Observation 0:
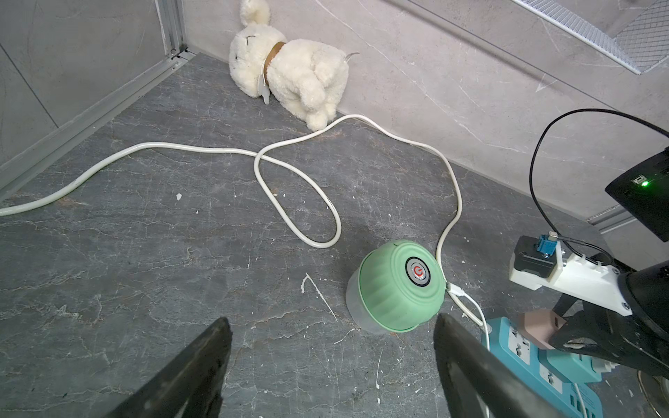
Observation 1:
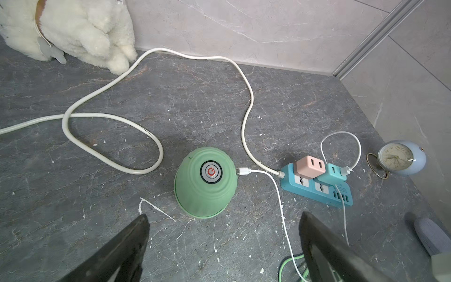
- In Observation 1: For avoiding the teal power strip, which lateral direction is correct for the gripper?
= left
